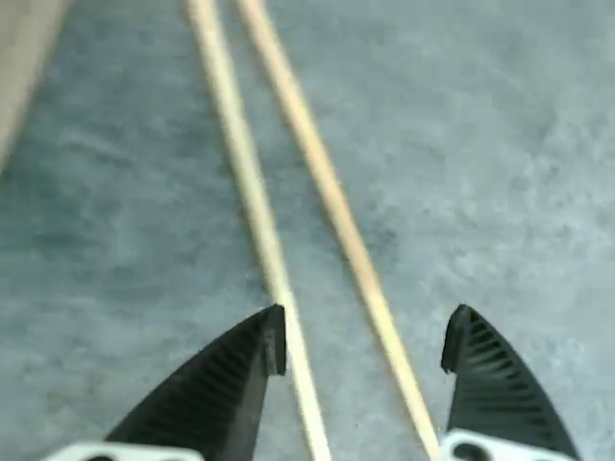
What's the z-distance of the point at (x=533, y=196) from the camera (millimeters)? Answer in JSON.
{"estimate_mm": 163}
The point at (x=529, y=328) is how far from the camera (millimeters)? Answer in JSON.
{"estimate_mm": 167}
Tell me: the point at (x=303, y=20) or the point at (x=591, y=413), which is nearer the camera? Answer in JSON.
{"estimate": "point at (x=303, y=20)"}
What distance is the point at (x=449, y=265) from the camera at (millimeters)? Answer in JSON.
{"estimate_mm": 158}
What distance separates the point at (x=303, y=20) from the point at (x=591, y=413) (millimeters)? Answer in JSON.
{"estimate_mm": 186}
Less than 83 mm between the lens and the point at (x=364, y=162)? Answer in JSON.
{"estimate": false}
Quick one: depth of the point at (x=393, y=256) (millimeters)? Answer in JSON.
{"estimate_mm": 154}
